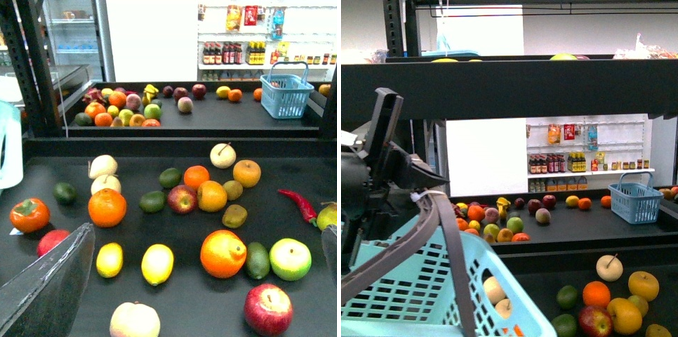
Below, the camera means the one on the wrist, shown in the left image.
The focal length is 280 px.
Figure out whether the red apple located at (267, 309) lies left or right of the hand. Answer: right
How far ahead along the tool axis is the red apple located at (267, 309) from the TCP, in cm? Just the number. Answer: 21.3
